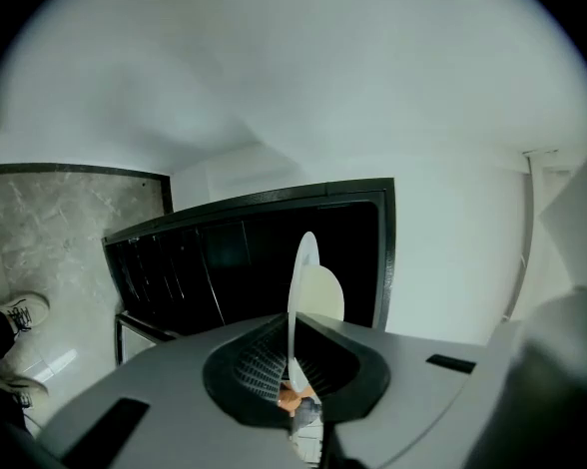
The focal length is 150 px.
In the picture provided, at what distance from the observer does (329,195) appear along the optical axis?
22.1 cm

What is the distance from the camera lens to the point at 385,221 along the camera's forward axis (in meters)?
0.223

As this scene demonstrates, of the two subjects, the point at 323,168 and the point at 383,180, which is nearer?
the point at 383,180

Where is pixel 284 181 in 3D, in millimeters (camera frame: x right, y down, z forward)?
(-39, -228, 619)

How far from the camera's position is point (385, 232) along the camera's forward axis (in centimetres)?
22.7

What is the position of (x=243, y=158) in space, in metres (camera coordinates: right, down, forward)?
(-0.226, -0.348, 0.619)

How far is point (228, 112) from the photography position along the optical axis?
1.289 ft

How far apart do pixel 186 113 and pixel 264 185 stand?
0.397 meters

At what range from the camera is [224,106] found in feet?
1.187

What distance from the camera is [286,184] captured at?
62.0cm

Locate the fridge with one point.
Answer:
(227,261)

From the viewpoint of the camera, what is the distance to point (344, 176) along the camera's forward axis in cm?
60.3

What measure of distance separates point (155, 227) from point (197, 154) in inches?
18.47

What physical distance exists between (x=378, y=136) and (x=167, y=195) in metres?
1.108

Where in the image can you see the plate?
[298,280]

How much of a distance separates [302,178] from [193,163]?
560 millimetres

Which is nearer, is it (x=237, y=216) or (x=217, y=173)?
(x=237, y=216)

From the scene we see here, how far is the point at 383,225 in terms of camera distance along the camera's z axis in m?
0.225
